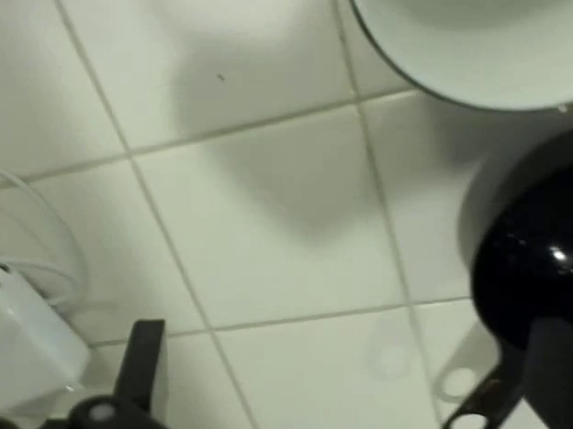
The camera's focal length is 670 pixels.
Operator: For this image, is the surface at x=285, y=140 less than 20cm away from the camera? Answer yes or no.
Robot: No.
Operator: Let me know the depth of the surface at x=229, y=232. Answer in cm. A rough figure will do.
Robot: Roughly 34cm.
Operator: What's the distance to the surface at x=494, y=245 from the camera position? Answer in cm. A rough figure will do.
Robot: Roughly 31cm.
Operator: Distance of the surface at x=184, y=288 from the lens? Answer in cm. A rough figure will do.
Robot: Roughly 37cm.
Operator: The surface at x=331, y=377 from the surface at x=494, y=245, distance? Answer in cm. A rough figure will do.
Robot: Roughly 13cm.
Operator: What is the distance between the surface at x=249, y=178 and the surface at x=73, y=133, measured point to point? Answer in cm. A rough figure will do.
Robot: Roughly 9cm.
